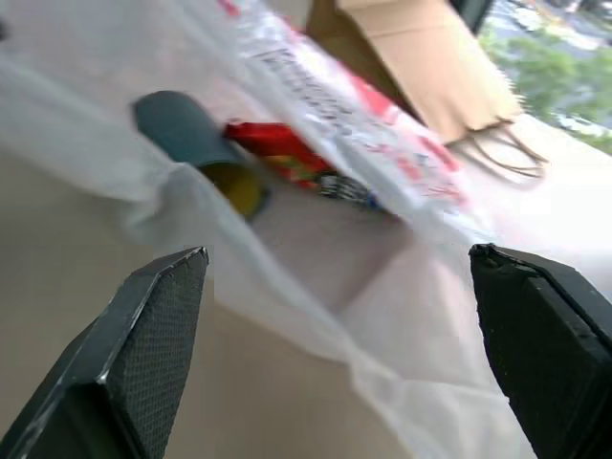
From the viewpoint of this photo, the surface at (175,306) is 8 cm away.
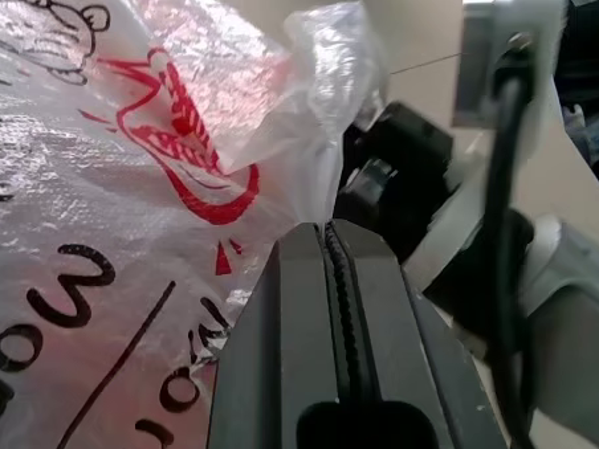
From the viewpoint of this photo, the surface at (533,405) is 20 cm away.
